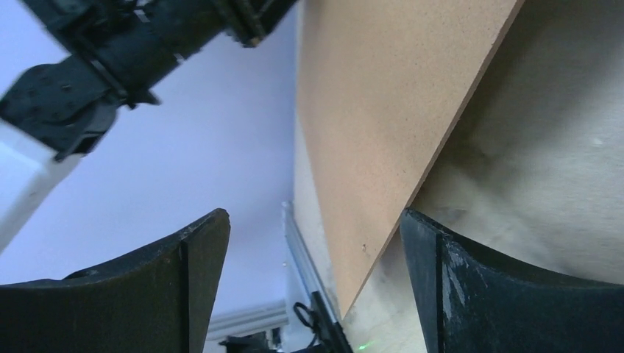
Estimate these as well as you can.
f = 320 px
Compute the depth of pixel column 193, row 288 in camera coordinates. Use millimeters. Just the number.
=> 106
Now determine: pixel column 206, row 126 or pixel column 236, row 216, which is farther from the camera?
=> pixel column 236, row 216
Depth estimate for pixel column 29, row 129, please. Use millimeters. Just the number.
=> 243
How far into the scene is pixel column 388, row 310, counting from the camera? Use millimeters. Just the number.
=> 267
